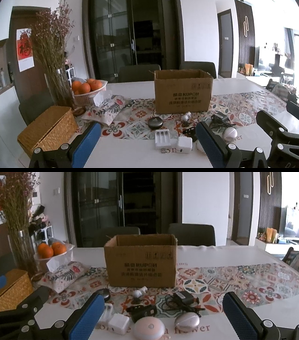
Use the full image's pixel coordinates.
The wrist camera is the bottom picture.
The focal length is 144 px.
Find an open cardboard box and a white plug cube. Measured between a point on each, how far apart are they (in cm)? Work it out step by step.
Open cardboard box: at (141, 263), depth ≈ 43.9 cm
White plug cube: at (119, 323), depth ≈ 29.2 cm
Gap in the image plane ≈ 13.6 cm
Depth gap = 43.9 − 29.2 = 14.7 cm
Straight-line distance = √(gap in the image plane² + depth gap²) = √(13.6² + 14.7²) = 20.0 cm
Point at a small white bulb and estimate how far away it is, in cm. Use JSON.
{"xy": [139, 292], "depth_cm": 42.2}
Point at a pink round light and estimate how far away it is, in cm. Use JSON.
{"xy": [148, 328], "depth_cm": 27.8}
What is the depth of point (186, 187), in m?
1.52
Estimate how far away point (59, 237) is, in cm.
170.6
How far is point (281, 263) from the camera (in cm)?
61.9
